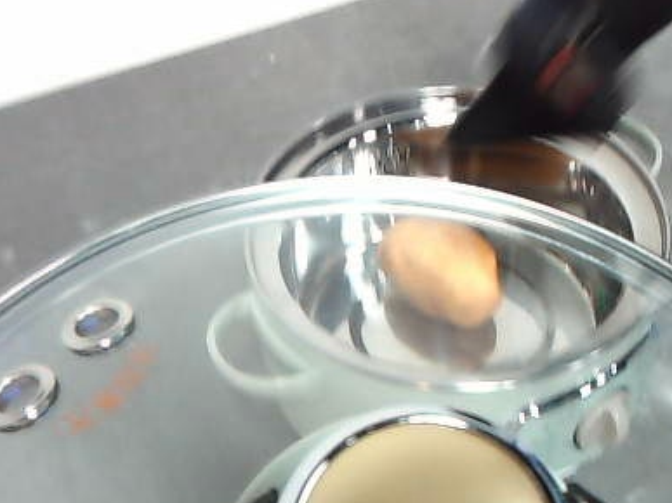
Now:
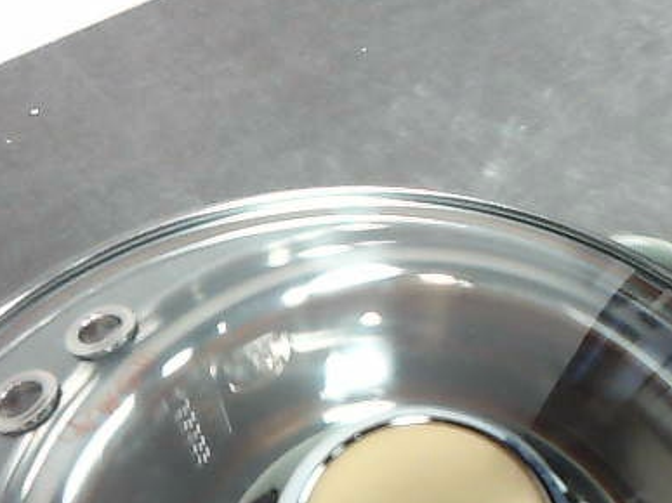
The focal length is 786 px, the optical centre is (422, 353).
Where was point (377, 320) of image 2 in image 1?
[452, 100]
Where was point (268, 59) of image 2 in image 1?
[422, 41]
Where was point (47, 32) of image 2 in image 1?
[281, 12]
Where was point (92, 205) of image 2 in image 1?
[298, 114]
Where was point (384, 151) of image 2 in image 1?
hidden
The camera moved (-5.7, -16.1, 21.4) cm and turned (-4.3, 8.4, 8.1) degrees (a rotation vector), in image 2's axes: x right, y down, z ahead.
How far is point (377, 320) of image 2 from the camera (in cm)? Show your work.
Same point in image 1: (452, 100)
Lens distortion: small
With the camera's turn undone = (452, 100) rotated by (4.3, -8.4, -8.1) degrees = (294, 37)
Shift in y = 37 − 320 = -283 px
Pixels from centre = 37 − 353 = -316 px
Depth = (focal length × move down − pixels from centre × move ahead) / shift = (786 × (-16.1) − (-316) × 21.4) / (-283) = (-12654.6 − (-6762.4)) / (-283) = -5892.2 / (-283) = 20.8 cm
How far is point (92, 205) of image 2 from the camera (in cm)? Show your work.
Same point in image 1: (298, 114)
Lens distortion: small
With the camera's turn undone = (298, 114) rotated by (4.3, -8.4, -8.1) degrees = (132, 67)
Shift in y = 67 − 205 = -138 px
Pixels from centre = 67 − 353 = -286 px
Depth = (focal length × move down − pixels from centre × move ahead) / shift = (786 × (-16.1) − (-286) × 21.4) / (-138) = (-12654.6 − (-6120.4)) / (-138) = -6534.2 / (-138) = 47.3 cm
